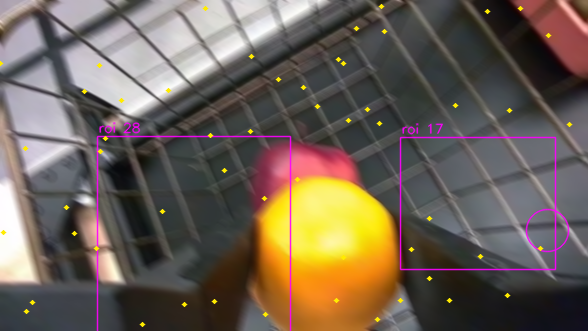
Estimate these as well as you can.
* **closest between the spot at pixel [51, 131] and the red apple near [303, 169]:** The red apple near [303, 169].
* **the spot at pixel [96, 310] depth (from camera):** 3.6 cm.
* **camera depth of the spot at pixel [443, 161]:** 21.7 cm.
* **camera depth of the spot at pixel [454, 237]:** 7.9 cm.
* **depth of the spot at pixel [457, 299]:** 6.6 cm.
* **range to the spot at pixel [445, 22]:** 23.4 cm.
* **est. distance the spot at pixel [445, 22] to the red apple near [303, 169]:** 17.8 cm.
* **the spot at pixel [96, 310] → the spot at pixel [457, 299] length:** 6.8 cm.
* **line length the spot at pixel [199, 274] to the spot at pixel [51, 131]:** 29.2 cm.
